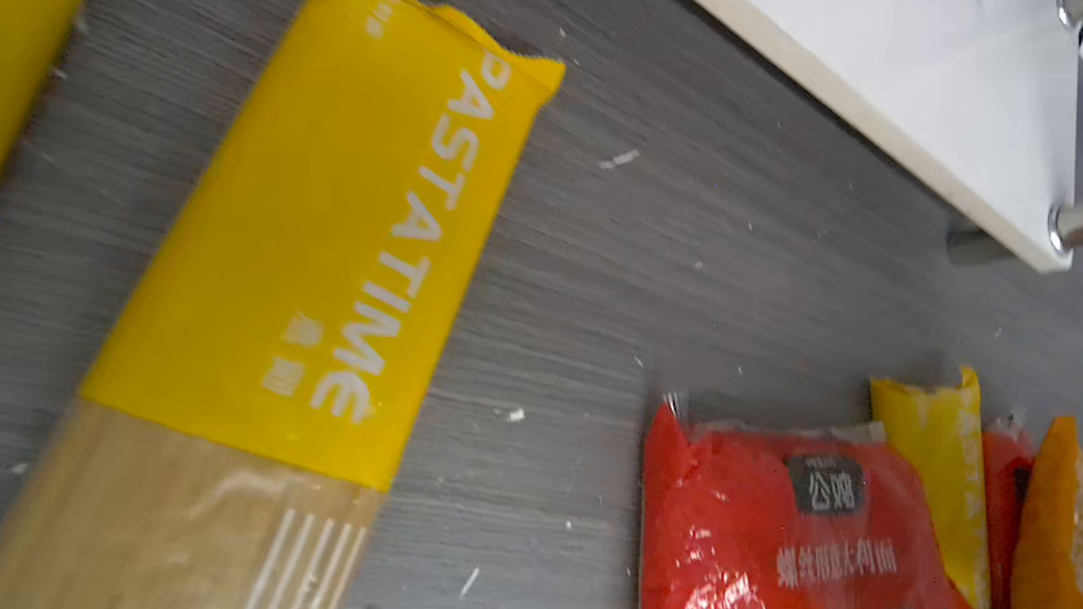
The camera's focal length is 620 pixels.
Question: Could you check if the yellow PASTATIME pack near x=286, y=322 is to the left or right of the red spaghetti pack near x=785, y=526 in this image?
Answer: Left.

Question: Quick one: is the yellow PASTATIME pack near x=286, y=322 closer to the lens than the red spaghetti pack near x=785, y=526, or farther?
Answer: Closer.

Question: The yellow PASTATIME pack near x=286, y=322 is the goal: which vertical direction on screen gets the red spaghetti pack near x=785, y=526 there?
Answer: Up.

